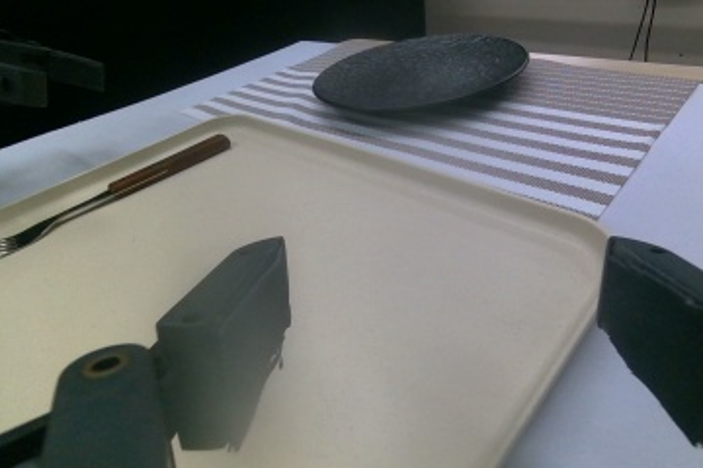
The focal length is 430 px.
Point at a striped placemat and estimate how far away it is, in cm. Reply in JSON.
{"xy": [547, 139], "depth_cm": 30.4}
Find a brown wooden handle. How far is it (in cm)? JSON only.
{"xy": [215, 145], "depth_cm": 35.6}
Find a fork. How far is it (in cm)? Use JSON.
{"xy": [155, 172], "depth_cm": 33.2}
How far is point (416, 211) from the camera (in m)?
0.250
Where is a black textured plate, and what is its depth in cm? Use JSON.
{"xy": [413, 73], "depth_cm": 43.7}
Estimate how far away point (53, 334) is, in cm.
21.2
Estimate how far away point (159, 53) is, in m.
0.767
